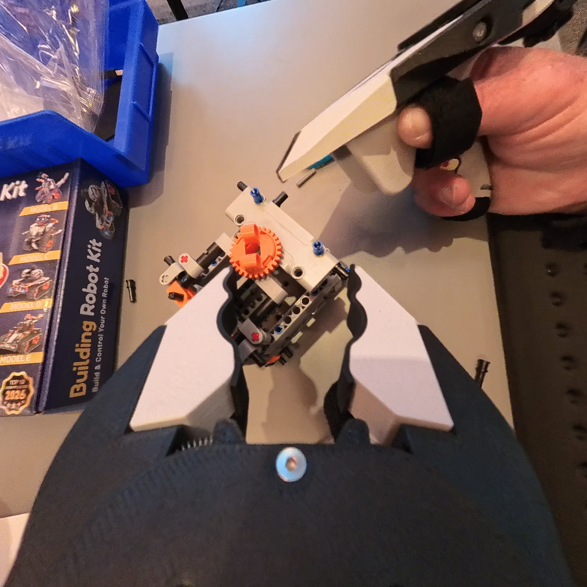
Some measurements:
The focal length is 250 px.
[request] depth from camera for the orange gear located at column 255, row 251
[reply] It's 135 millimeters away.
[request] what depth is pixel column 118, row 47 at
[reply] Maybe 302 millimeters.
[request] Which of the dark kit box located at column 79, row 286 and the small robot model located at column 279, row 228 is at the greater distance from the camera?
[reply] It would be the dark kit box.
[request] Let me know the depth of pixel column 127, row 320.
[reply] Pixel column 127, row 320 sits about 253 millimeters away.
